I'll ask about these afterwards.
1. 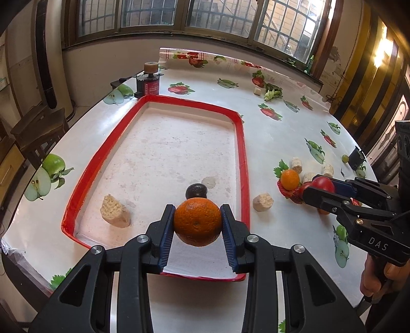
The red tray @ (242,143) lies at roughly 25 centimetres from the camera.
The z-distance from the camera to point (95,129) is 25 centimetres.
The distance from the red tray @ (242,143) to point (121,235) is 22 centimetres.
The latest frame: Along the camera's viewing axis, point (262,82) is 56 centimetres out.
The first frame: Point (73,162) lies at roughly 20 centimetres from the camera.
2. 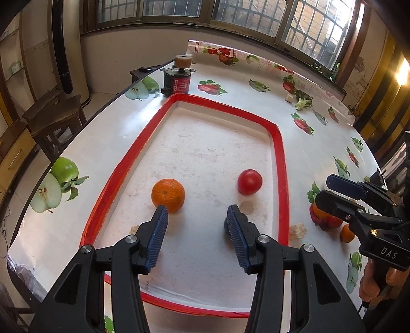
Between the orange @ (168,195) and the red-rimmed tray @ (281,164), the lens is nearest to the orange.
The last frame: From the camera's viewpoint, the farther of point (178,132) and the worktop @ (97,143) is point (178,132).
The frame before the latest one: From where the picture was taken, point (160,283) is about 13 centimetres away.
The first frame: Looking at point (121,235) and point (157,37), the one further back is point (157,37).
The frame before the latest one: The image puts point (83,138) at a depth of 23 centimetres.
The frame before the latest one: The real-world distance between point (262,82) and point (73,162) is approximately 70 centimetres.
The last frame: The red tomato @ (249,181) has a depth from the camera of 18 centimetres.
